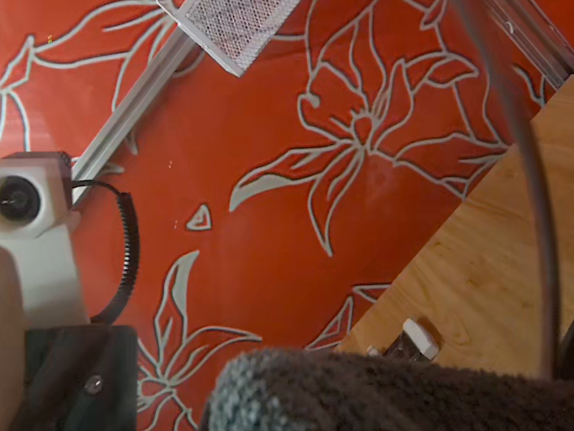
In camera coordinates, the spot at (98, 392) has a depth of 0.179 m.
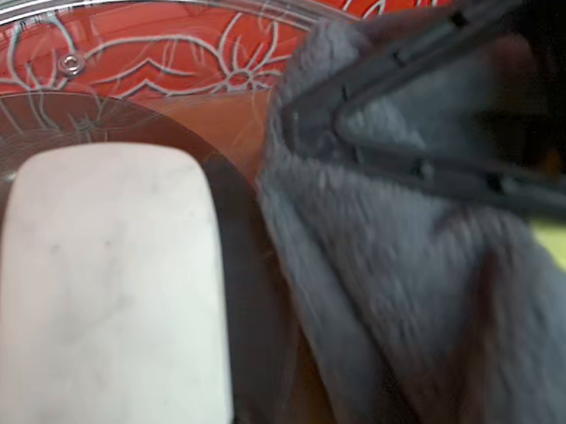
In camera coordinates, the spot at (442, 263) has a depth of 0.140 m.
